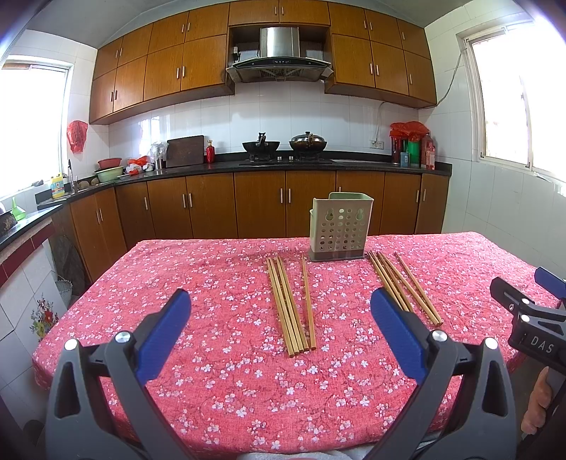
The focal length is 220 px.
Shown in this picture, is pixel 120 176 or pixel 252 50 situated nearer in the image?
pixel 252 50

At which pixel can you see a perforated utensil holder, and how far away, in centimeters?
(338, 228), 45.7 centimeters

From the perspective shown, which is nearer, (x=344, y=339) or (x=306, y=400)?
(x=306, y=400)

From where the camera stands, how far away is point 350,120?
1.93m

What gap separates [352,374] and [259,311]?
176 millimetres

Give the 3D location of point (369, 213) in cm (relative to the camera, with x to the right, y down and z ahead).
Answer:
(19.2, -3.9, 45.0)

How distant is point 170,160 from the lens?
1933mm

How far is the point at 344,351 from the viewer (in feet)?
0.81

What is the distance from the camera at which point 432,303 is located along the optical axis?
1.019 feet

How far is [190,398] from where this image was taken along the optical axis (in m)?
0.17

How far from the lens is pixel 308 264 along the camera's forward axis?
18.58 inches

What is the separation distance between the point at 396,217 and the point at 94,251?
8.348 ft

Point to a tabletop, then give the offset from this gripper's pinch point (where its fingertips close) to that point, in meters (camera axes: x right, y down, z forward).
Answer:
(219, 357), offset (-0.079, 0.127, 0.106)

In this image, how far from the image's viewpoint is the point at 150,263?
1.500 feet

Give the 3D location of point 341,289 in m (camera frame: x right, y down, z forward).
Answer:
(0.108, 0.107, 0.377)

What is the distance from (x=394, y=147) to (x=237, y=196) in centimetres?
165.2

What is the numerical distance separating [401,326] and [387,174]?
175.6cm

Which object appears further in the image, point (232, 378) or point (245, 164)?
point (245, 164)

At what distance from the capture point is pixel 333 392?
0.19 metres
